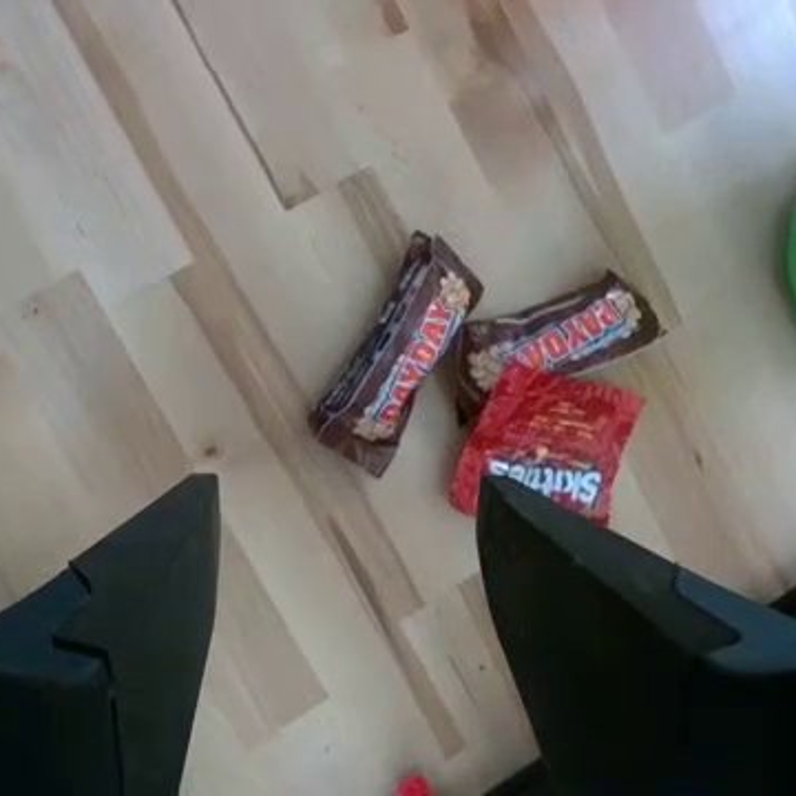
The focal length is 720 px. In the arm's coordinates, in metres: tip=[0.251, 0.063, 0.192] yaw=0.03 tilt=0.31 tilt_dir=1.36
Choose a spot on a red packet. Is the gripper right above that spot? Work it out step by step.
Red packet: pixel (547, 443)
Spot straight below the gripper: (287, 408)
Gap right in the picture ≈ 0.116 m
Gap up in the picture ≈ -0.015 m
Picture right, in the arm's axes = (cos(yaw), sin(yaw)) = (cos(0.03), sin(0.03)) = (1.000, 0.030)
Picture up, in the arm's axes = (-sin(yaw), cos(yaw)) = (-0.030, 1.000)
Move = gap right × picture right + gap up × picture up = 0.116 × (1.000, 0.030) + (-0.015) × (-0.030, 1.000) = (0.116, -0.012) m
New position = tip + move = (0.251, 0.063) + (0.116, -0.012) = (0.367, 0.051) m
Length of the move = √(0.116² + (-0.012)²) = 0.117 m
Lined up (within 0.02 m)? 0.117 ≥ 0.02, so no
